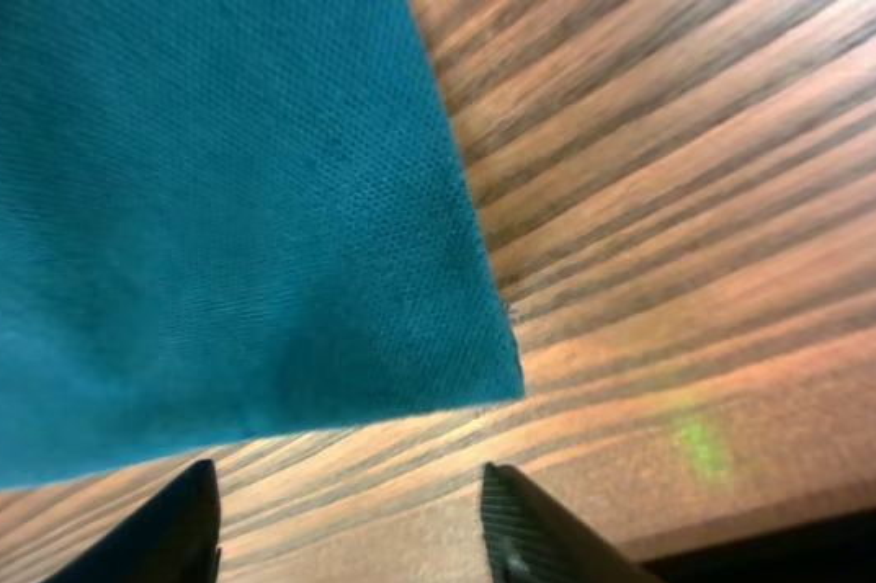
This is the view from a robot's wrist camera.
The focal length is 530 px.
left/right shift for the blue fabric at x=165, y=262 ... 36 millimetres left
jaw tips to the blue fabric forward along the gripper's axis ... 19 millimetres
Vertical direction from the gripper's centerline to the blue fabric in wrist view ... up
